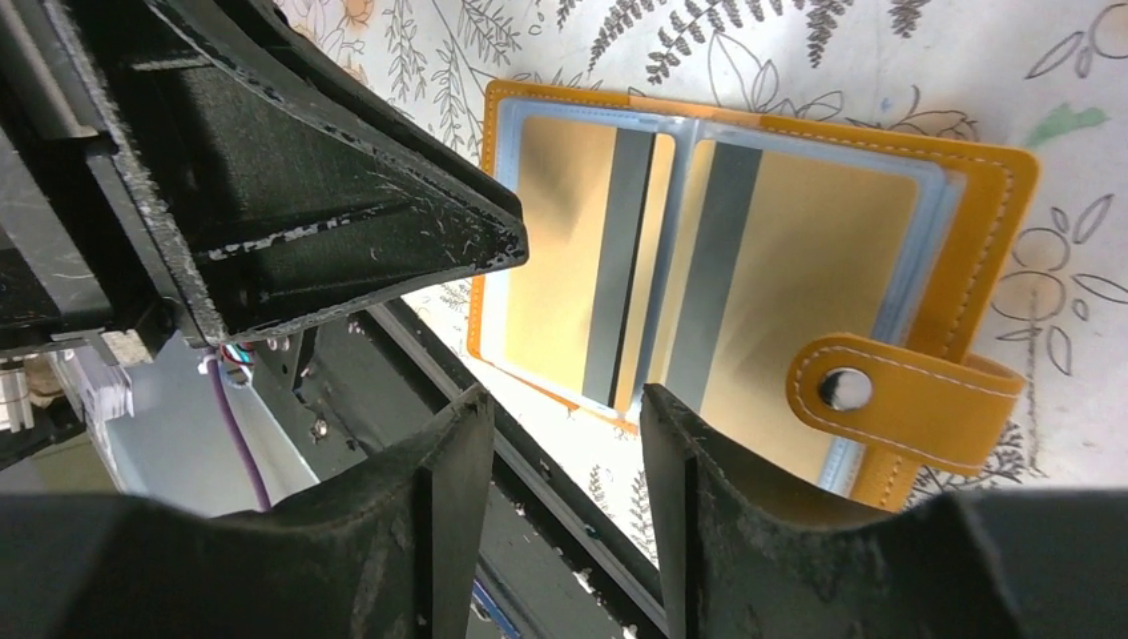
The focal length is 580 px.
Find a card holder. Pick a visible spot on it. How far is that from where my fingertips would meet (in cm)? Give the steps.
Where the fingertips would meet: pixel (566, 397), depth ≈ 14.9 cm
Card holder: pixel (738, 232), depth ≈ 14.6 cm
Ahead = object depth - fingertip depth = 14.6 - 14.9 = -0.3 cm
Right of the fingertips ≈ 4.4 cm
Down from the fingertips ≈ -4.2 cm
Distance = sqrt(ahead^2 + right^2 + down^2) = sqrt((-0.3)^2 + 4.4^2 + (-4.2)^2) = 6.1 cm
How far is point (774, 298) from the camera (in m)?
0.143
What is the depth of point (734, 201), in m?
0.145
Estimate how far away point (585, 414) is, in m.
0.208
